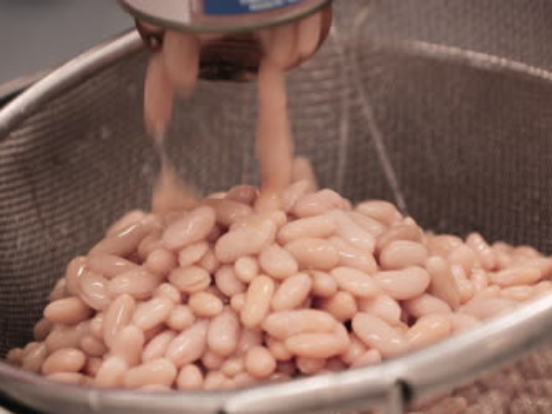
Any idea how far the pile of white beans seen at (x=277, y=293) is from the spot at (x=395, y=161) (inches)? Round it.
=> Approx. 5 inches
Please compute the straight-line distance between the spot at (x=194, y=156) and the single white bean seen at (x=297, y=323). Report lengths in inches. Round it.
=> Approx. 5 inches
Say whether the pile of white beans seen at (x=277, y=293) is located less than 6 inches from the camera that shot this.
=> Nope
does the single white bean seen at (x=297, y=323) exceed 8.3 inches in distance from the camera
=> Yep
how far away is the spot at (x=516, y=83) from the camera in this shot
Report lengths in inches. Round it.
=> Approx. 18 inches
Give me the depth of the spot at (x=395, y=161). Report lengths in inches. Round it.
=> Approx. 19 inches
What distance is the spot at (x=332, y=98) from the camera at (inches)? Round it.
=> Approx. 19 inches
